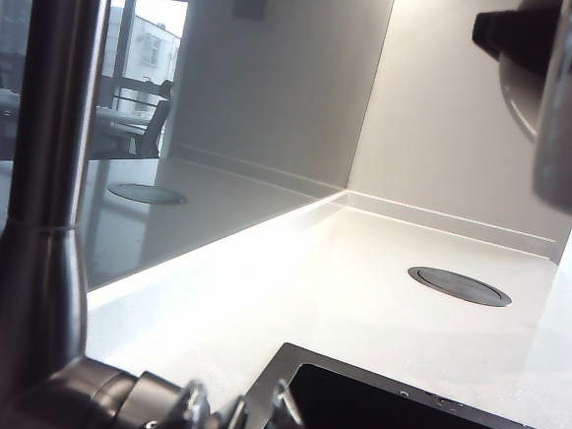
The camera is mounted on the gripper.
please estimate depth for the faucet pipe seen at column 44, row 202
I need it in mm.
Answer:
155
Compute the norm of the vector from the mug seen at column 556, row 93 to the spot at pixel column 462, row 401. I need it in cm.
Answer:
34.8
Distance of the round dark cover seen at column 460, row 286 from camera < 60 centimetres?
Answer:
no
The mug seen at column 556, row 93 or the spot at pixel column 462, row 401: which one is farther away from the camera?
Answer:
spot at pixel column 462, row 401
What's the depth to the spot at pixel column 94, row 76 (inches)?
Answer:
6.1
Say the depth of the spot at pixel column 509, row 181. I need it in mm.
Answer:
1230
